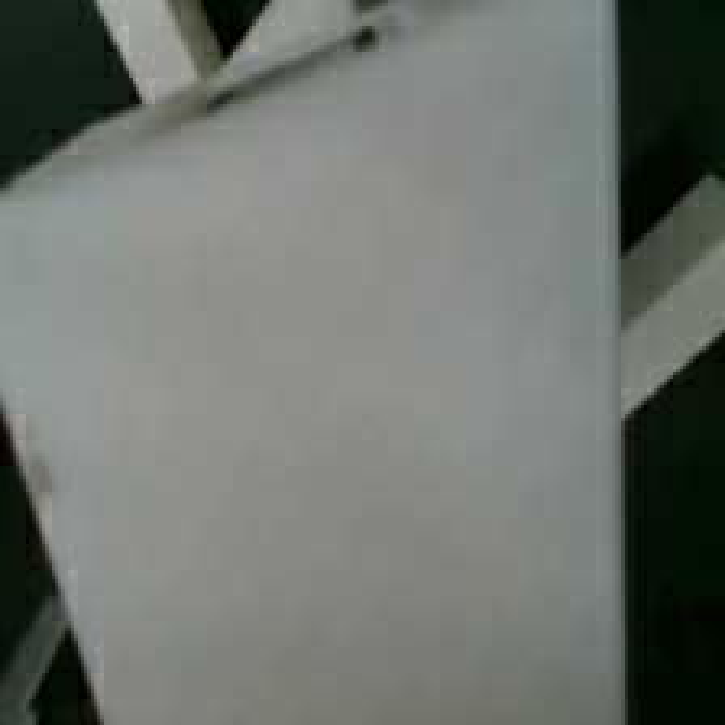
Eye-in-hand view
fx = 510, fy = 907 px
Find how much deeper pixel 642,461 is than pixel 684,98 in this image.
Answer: About 3.9 cm
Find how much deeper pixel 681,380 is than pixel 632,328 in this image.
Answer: About 3.6 cm
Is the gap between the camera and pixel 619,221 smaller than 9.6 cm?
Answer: No
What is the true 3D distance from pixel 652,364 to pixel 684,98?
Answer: About 6.1 cm
